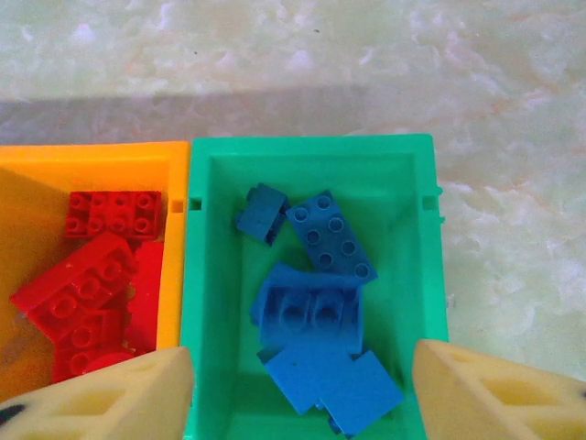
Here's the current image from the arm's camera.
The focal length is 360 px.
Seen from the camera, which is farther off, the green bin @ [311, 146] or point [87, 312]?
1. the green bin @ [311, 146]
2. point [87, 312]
2.
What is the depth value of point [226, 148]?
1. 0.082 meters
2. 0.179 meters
2.
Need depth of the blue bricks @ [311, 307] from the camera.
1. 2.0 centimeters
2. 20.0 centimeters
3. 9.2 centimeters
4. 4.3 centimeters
2.
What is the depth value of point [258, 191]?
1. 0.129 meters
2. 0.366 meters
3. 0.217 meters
3.
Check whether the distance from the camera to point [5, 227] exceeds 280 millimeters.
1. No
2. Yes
1.
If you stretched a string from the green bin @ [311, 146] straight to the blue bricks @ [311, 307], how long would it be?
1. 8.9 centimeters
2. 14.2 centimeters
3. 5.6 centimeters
1.
